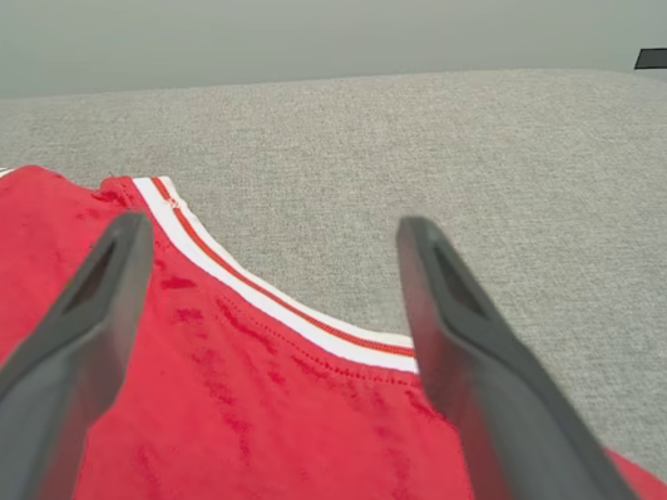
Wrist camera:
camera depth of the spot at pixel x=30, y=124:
13 inches.
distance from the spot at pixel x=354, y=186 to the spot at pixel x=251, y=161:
2 inches.
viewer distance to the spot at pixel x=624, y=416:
8 inches.
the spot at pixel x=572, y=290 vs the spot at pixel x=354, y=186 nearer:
The spot at pixel x=572, y=290.
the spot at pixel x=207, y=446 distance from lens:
7 inches.
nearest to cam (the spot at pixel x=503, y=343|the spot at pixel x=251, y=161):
The spot at pixel x=503, y=343.
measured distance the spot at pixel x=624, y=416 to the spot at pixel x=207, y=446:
5 inches.
